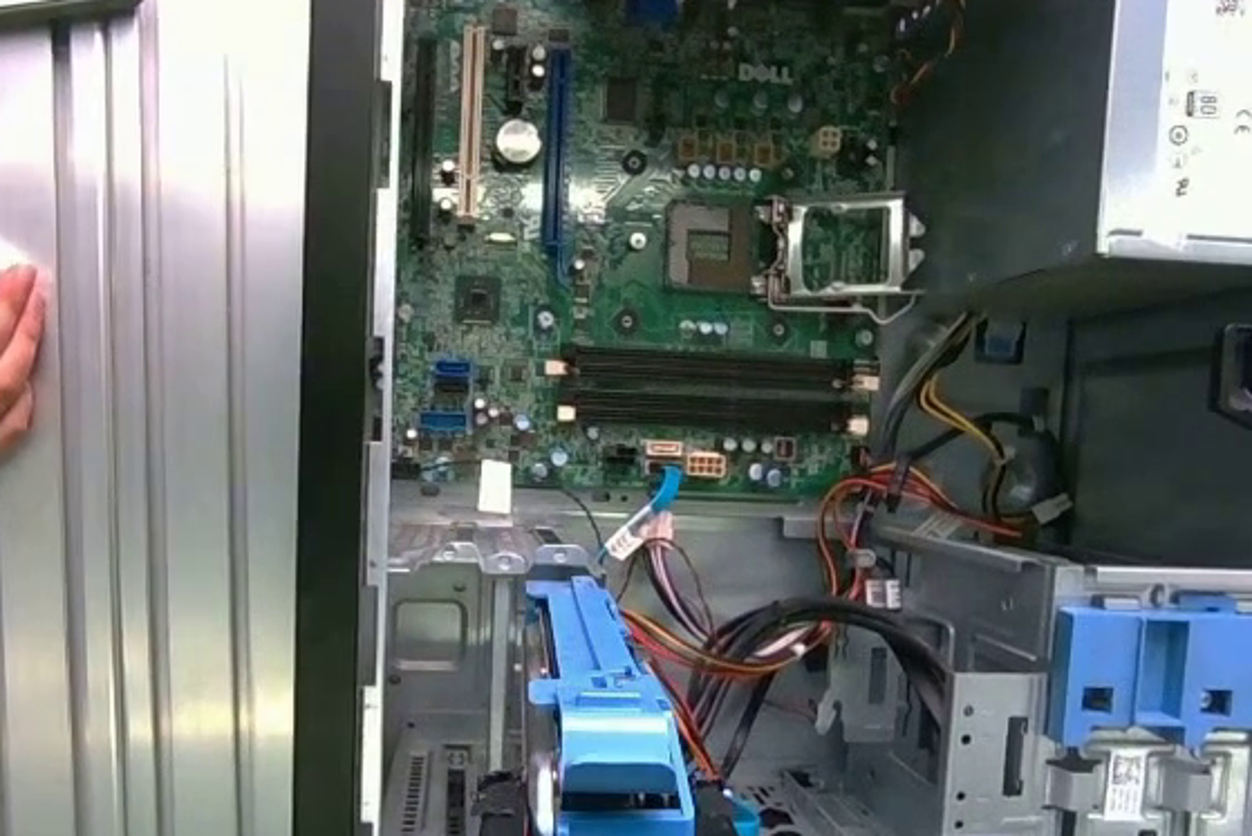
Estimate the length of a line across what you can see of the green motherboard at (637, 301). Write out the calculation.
Physical size ≈ 21.8 cm
Edge pixels: (627, 486), (652, 25)
Apparent size = sqrt((652 - 627)^2 + (486 - 25)^2) = 462 px
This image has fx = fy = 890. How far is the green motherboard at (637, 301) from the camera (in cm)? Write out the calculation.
Distance = focal length * physical size / apparent size = 890 * 21.8 / 462 = 42.0 cm
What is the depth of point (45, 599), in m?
0.43
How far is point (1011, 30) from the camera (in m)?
0.34
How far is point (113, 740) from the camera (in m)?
0.43
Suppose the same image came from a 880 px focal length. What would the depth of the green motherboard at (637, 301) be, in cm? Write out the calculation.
Distance = focal length * physical size / apparent size = 880 * 21.8 / 462 = 41.5 cm
